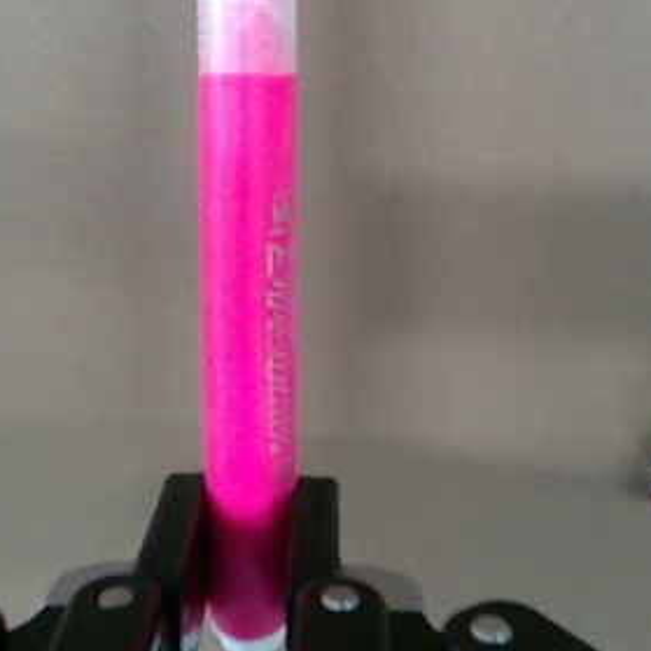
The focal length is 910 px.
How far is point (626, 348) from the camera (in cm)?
18.2
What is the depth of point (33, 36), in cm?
17.5
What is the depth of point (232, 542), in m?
0.14
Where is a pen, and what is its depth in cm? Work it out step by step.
Pixel: (253, 227)
Opposite edges: (198, 243), (296, 242)
Size in pixels = √((296 - 198)² + (243 - 242)²) = 98 px
Real size ≈ 1.6 cm
Distance = focal length × real size / size in pixels = 910 × 1.6 / 98 = 14.9 cm
